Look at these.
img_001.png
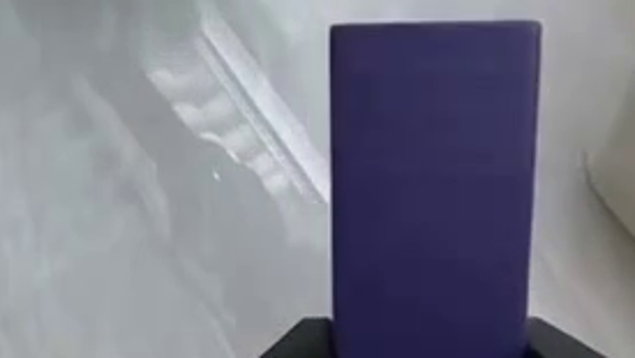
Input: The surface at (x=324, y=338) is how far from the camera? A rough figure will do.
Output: 10 centimetres
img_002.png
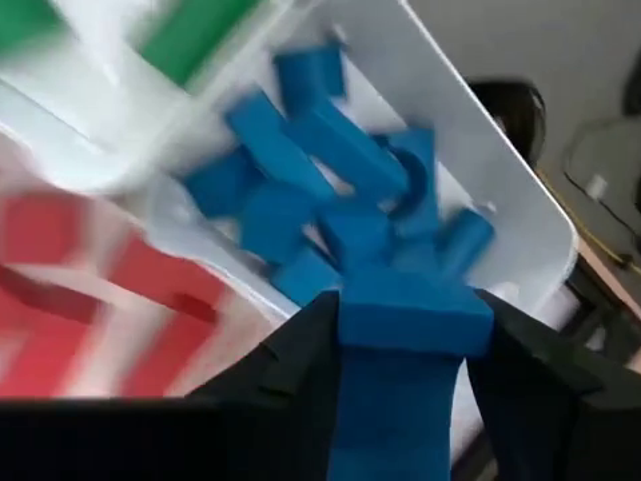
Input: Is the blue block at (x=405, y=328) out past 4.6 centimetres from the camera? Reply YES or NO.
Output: YES
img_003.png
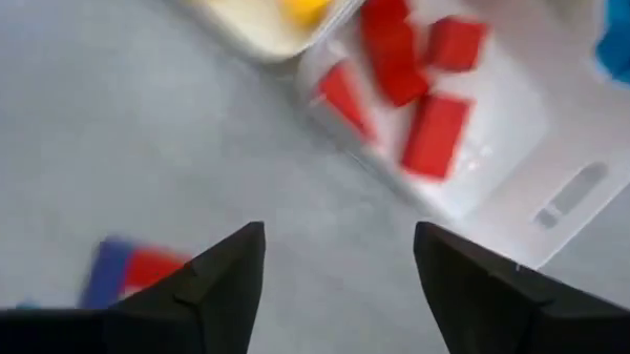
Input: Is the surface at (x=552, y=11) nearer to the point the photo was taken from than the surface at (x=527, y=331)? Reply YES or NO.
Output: NO
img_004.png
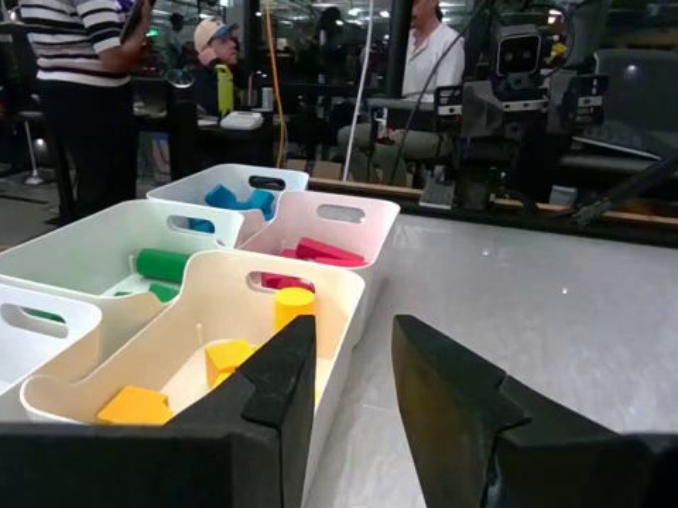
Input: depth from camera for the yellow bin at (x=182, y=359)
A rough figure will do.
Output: 35 centimetres
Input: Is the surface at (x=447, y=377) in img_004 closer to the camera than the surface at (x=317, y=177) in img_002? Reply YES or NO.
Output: YES
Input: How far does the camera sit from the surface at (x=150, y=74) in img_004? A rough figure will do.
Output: 200 centimetres
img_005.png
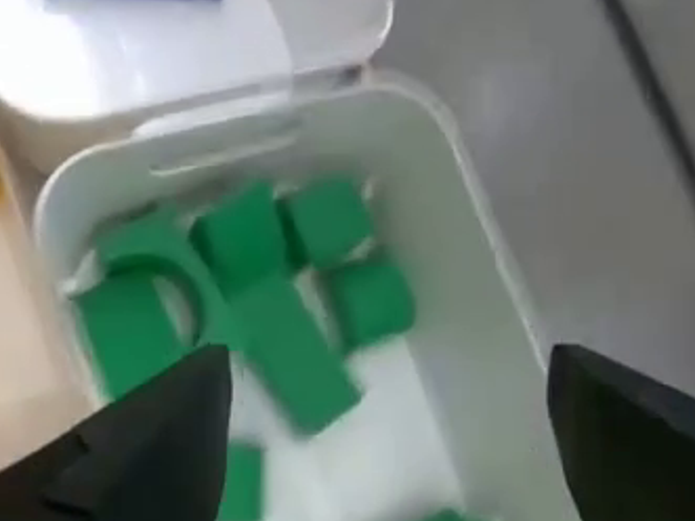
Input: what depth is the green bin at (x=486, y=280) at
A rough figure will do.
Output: 24 centimetres
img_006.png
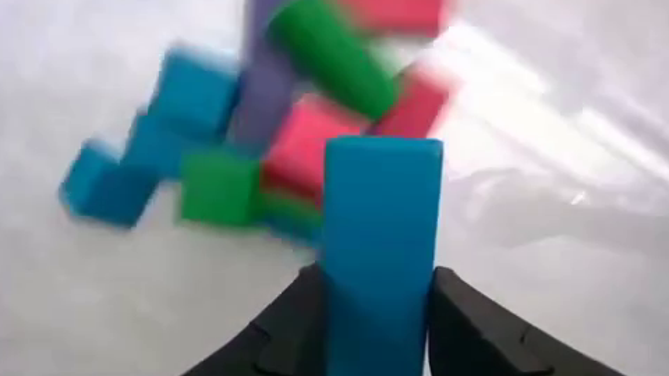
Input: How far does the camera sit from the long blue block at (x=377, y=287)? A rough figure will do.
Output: 9 centimetres
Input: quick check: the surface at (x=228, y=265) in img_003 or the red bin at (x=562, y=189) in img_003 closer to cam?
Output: The surface at (x=228, y=265) in img_003
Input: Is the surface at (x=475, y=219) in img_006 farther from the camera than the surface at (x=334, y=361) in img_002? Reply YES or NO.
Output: YES
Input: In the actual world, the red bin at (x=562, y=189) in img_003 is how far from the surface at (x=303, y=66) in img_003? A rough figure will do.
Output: 20 centimetres
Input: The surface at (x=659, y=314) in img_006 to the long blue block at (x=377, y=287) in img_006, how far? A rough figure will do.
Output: 23 centimetres
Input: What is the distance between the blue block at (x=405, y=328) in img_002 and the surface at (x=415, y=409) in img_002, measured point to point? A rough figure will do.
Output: 2 centimetres
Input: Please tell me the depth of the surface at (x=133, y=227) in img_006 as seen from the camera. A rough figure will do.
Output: 23 centimetres
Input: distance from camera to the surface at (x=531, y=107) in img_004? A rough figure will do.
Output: 55 centimetres
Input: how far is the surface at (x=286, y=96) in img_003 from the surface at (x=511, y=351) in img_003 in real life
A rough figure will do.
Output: 22 centimetres
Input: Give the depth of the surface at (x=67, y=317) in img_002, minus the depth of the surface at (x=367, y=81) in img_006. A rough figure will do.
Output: 3 centimetres
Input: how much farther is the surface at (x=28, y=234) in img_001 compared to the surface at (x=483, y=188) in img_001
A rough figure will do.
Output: 20 centimetres
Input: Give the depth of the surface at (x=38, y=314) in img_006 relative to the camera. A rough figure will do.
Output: 23 centimetres
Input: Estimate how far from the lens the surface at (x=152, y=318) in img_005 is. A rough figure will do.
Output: 23 centimetres
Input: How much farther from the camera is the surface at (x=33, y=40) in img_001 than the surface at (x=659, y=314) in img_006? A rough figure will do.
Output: 9 centimetres
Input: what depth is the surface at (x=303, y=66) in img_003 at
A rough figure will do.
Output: 25 centimetres
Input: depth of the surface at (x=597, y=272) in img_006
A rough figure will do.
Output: 24 centimetres
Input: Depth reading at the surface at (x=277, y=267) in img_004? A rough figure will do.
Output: 36 centimetres
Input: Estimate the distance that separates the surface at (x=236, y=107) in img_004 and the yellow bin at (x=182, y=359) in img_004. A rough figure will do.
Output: 228 centimetres
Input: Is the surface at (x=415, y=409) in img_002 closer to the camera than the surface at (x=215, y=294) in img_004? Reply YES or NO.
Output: YES
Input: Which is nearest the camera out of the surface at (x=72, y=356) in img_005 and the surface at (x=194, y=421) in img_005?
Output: The surface at (x=194, y=421) in img_005
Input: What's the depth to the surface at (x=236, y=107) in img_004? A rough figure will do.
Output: 241 centimetres
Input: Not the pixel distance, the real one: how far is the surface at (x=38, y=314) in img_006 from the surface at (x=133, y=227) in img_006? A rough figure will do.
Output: 7 centimetres
